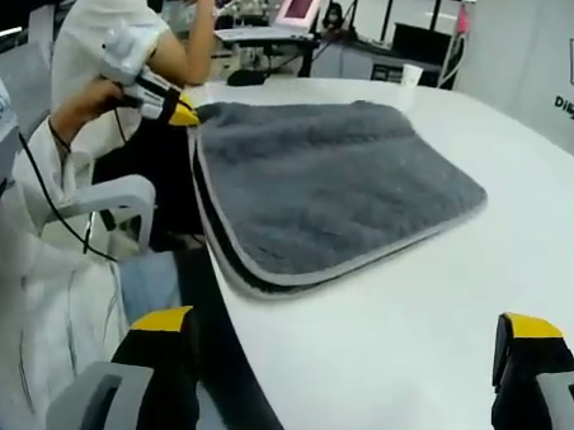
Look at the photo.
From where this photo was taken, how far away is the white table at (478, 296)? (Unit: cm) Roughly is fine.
Somewhere near 18 centimetres.
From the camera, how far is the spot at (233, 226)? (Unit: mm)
Somewhere near 228 millimetres.
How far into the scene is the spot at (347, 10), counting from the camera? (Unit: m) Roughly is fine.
The camera is 3.96 metres from the spot at (347, 10).
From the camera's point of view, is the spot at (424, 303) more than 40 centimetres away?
Nope
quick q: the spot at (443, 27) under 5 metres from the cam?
Yep
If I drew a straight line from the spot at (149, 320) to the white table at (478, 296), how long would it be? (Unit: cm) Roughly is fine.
About 23 centimetres apart.
